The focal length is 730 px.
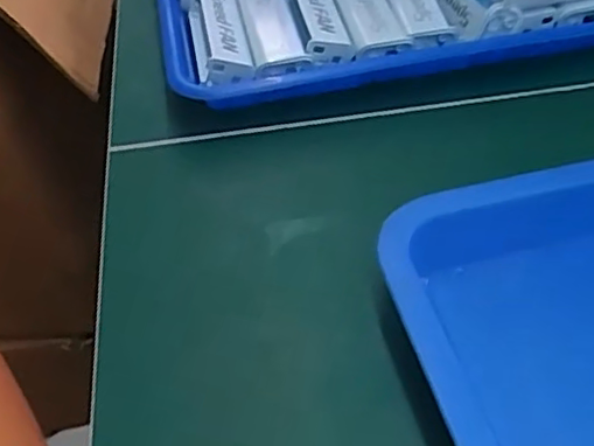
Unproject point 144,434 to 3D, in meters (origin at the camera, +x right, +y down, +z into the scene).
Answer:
(-0.063, 0.087, 0.300)

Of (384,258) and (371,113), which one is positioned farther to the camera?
(371,113)

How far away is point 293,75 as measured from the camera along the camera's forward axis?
1.411 feet

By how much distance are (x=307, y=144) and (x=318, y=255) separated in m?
0.09

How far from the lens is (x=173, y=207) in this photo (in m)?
0.39

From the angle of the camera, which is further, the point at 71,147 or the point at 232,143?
the point at 71,147

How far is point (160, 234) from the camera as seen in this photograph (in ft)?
1.25

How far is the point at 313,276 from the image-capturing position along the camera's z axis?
0.36 m

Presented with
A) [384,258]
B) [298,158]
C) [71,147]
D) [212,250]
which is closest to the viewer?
[384,258]

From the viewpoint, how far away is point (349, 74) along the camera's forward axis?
43.6 cm

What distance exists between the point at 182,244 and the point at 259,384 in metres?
0.09

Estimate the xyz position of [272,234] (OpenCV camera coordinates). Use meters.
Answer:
(-0.013, 0.006, 0.382)

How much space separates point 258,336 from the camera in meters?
0.34

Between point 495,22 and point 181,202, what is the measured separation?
0.744 feet

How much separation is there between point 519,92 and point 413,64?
0.07 meters

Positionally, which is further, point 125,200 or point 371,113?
point 371,113

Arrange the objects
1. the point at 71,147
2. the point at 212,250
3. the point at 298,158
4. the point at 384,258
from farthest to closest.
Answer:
the point at 71,147, the point at 298,158, the point at 212,250, the point at 384,258

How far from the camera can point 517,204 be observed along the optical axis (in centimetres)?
34.7

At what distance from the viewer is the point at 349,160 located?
0.42 m

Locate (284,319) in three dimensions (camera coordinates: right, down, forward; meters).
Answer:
(-0.006, 0.045, 0.344)

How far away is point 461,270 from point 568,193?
2.50 inches

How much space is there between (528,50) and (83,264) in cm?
40.3

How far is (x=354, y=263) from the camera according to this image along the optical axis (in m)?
0.36
